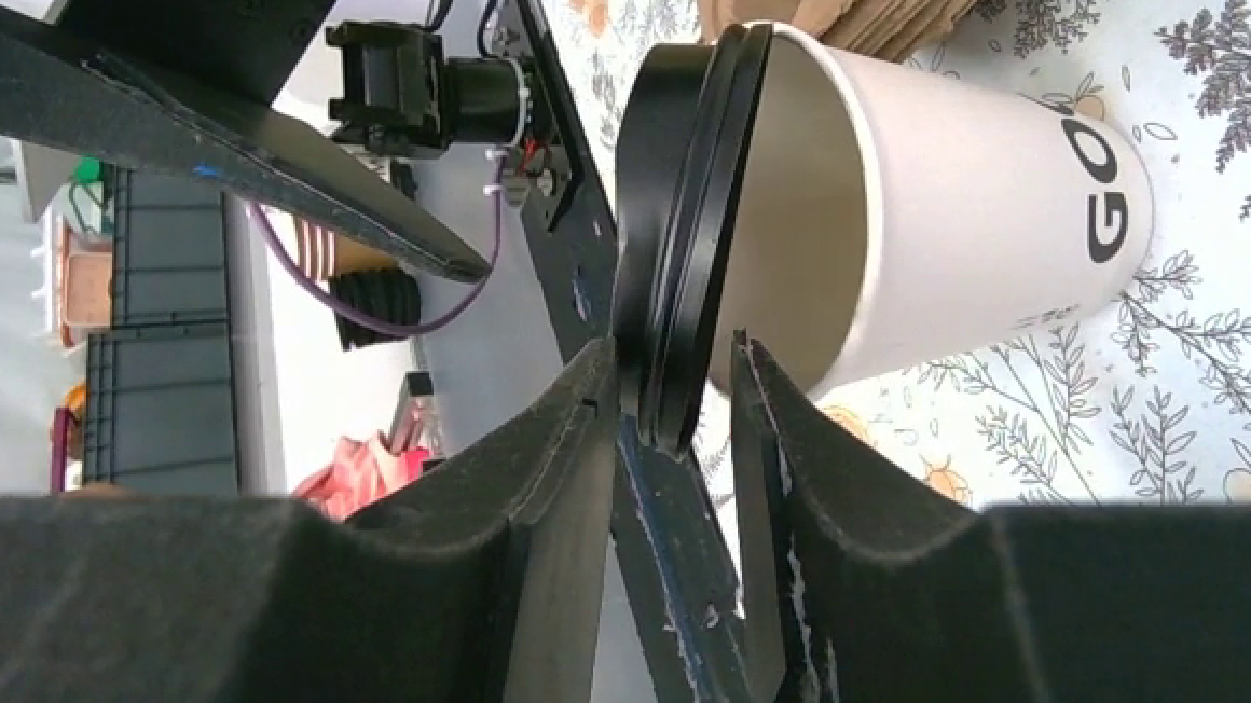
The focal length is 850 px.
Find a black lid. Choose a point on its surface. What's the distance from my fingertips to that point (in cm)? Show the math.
Where the fingertips would meet: pixel (674, 358), depth ≈ 14.9 cm
Black lid: pixel (693, 100), depth ≈ 15.3 cm
Forward = object depth - fingertip depth = 15.3 - 14.9 = 0.4 cm
Right of the fingertips ≈ 0.3 cm
Down from the fingertips ≈ -4.6 cm
Total distance = √(forward² + right² + down²) = √(0.4² + 0.3² + (-4.6)²) = 4.6 cm
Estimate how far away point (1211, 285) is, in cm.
21.1
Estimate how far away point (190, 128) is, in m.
0.145
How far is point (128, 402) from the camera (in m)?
2.217
